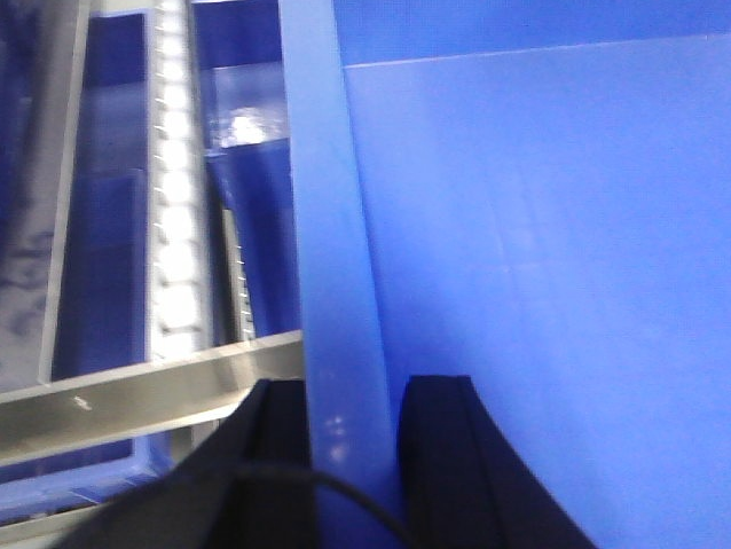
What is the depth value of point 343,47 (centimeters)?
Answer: 32.9 centimeters
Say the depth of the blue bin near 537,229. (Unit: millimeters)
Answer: 295 millimeters
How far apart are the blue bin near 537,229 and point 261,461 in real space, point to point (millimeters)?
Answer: 236 millimeters
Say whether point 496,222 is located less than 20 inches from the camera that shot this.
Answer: Yes
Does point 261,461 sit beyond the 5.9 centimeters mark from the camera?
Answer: Yes
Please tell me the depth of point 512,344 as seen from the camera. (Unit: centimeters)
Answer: 27.6 centimeters
